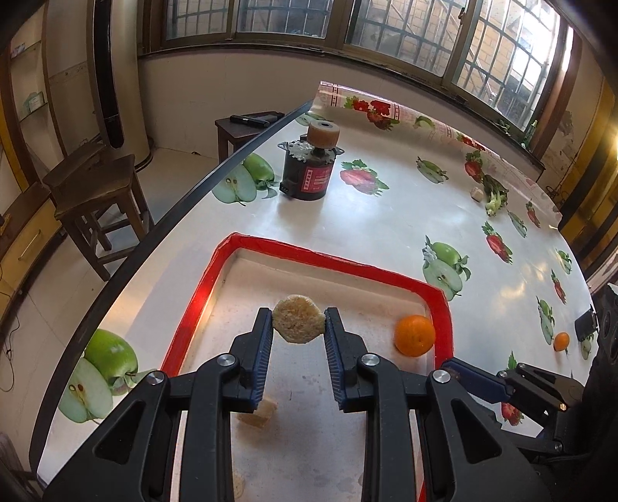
Input: From the camera's point of view, is the spot at pixel (338, 59) more than 600 millimetres away? Write 1 for yes and 0 for no.
Output: 1
Input: Can you see whether the spot at pixel (268, 89) or the spot at pixel (496, 200) is farther from the camera?
Output: The spot at pixel (268, 89).
Input: The spot at pixel (233, 209) vs the spot at pixel (209, 79), which is nearer the lens?
Output: The spot at pixel (233, 209).
